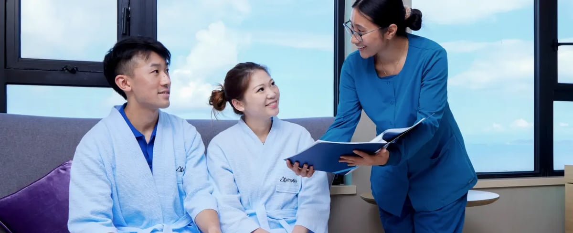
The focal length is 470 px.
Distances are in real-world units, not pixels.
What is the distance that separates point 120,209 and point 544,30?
113 inches

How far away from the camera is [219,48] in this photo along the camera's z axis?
2.57m

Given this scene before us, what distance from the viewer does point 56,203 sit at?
1.78m

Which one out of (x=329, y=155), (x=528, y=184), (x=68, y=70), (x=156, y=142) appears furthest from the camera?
(x=528, y=184)

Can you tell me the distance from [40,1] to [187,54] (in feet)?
2.46

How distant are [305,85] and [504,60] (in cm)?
139

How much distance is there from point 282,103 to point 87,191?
1351 mm

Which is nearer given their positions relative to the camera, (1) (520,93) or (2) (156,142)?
(2) (156,142)

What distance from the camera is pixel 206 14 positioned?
8.41 ft

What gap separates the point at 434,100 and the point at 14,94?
6.49 feet

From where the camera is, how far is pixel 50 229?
1751mm

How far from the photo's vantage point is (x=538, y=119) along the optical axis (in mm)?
3135

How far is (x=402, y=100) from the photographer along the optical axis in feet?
5.13

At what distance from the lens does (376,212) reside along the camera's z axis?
2.58m

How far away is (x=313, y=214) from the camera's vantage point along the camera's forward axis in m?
1.75

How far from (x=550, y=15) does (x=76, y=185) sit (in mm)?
3057

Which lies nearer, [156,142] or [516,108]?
[156,142]

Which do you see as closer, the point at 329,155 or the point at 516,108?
the point at 329,155

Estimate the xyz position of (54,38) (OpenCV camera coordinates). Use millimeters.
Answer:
(-1154, -386, 2354)

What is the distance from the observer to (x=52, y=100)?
236cm

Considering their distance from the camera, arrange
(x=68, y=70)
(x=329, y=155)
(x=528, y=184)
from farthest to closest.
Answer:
(x=528, y=184)
(x=68, y=70)
(x=329, y=155)

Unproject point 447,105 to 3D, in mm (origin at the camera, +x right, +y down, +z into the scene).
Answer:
(575, -38, 1687)

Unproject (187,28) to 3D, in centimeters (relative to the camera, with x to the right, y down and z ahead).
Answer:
(-53, -47, 253)
